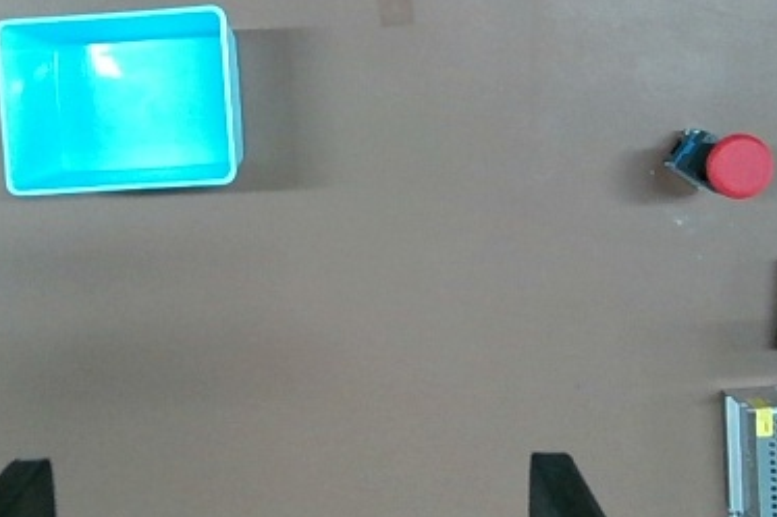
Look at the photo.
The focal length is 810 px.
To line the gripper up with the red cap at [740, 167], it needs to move 9.5 in to the right.
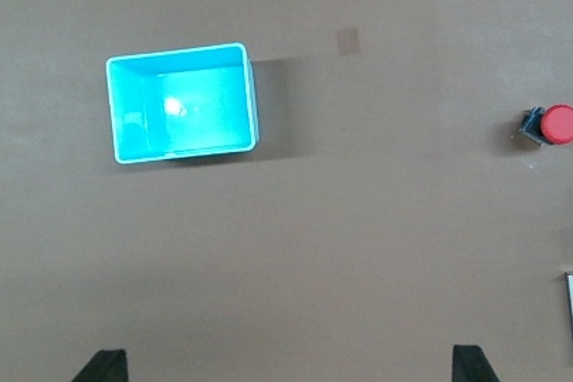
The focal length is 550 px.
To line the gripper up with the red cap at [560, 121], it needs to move 9.2 in to the right.
